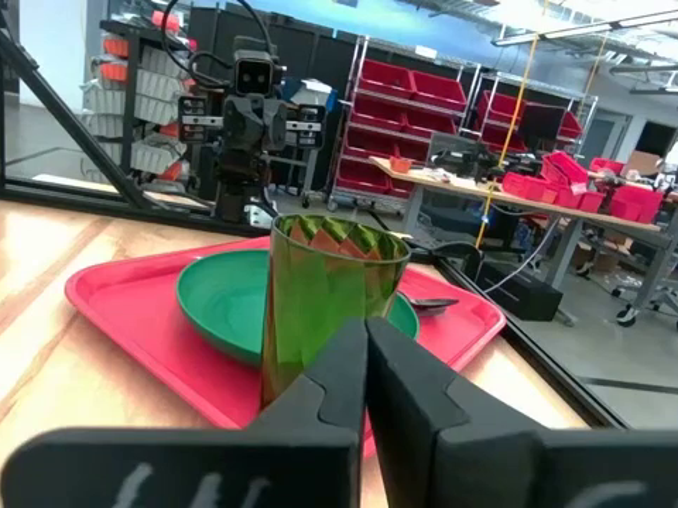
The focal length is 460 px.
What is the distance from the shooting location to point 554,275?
10.593ft

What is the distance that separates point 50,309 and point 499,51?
18.126 feet

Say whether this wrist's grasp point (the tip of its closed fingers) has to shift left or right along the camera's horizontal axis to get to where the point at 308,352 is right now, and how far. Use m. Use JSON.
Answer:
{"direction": "left", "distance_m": 0.024}

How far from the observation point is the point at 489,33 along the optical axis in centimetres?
498.0

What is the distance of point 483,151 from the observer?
285.3 centimetres

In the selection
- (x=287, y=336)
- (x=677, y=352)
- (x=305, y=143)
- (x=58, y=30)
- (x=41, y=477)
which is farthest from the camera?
(x=58, y=30)

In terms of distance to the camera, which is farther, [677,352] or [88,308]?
[677,352]

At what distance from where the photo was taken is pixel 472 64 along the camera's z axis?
4630mm

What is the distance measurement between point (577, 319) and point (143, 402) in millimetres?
3385

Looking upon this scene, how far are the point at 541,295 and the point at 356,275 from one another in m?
3.037

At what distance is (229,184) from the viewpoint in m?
0.712

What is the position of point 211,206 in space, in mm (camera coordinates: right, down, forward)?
(-218, -80, 764)

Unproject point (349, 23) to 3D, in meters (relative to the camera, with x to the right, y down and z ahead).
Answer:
(0.099, -2.308, 4.558)

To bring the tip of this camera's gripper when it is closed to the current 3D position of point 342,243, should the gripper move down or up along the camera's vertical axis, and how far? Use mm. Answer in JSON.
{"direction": "up", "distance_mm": 26}

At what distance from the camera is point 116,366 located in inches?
14.07

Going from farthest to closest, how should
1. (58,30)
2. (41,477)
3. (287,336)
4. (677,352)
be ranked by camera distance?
(58,30)
(677,352)
(287,336)
(41,477)

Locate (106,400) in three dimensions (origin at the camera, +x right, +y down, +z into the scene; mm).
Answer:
(-169, 106, 320)

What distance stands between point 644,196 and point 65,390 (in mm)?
3245

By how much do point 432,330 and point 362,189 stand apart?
4.185 metres

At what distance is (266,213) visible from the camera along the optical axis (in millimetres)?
759

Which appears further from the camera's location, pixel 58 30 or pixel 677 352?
pixel 58 30

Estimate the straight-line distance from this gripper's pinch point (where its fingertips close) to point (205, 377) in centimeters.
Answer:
29.7

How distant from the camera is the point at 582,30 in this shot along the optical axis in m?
4.810

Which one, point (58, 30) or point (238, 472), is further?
point (58, 30)

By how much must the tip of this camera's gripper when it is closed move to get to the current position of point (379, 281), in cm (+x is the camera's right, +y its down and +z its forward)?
(1.7, -0.3, 15.2)

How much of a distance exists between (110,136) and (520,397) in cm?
263.7

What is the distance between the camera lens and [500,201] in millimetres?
2685
